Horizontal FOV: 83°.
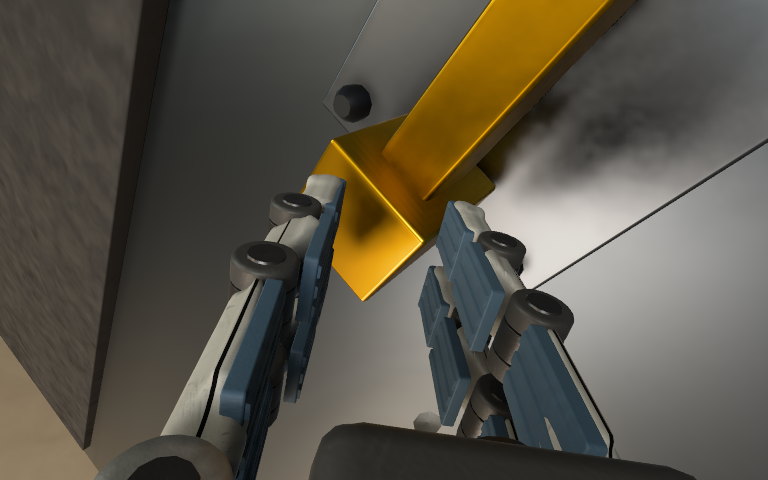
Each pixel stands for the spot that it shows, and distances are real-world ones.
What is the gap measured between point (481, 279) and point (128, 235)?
61.6 centimetres

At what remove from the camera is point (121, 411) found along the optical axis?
1.032m

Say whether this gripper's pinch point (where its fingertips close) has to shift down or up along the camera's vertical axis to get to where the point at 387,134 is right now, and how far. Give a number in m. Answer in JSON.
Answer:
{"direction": "up", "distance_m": 0.056}

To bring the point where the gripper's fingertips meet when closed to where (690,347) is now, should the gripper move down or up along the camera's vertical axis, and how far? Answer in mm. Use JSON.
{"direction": "down", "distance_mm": 46}

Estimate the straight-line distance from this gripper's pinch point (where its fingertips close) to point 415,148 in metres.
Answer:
0.049

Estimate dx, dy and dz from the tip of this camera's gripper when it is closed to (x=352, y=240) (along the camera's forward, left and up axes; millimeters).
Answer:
(29, 13, 11)

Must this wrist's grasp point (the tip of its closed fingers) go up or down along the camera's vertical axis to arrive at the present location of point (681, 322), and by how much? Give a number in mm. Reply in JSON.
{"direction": "down", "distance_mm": 32}

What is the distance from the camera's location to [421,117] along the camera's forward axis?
6.18 inches

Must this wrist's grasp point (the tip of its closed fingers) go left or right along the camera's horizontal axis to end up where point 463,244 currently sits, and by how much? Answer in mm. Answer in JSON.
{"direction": "right", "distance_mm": 25}

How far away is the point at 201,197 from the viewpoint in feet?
1.479

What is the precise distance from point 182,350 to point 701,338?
64.3cm

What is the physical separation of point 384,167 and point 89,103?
1.446ft

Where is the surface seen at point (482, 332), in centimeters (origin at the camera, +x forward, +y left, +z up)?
(11.0, -2.5, -2.3)

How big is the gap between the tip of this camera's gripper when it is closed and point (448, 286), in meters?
0.025

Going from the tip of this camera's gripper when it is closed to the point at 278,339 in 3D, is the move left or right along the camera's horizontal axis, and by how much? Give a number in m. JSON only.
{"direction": "left", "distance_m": 0.023}

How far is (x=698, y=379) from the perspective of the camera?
0.234m

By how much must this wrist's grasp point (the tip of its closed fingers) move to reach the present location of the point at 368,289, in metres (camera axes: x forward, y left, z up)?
(0.035, 0.007, -0.010)

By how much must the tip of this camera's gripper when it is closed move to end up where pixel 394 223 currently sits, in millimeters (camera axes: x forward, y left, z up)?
(12, -4, 17)

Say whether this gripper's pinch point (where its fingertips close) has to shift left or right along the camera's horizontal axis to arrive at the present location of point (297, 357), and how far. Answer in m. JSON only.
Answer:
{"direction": "left", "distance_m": 0.023}

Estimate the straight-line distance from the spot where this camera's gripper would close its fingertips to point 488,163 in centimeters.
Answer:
9.4
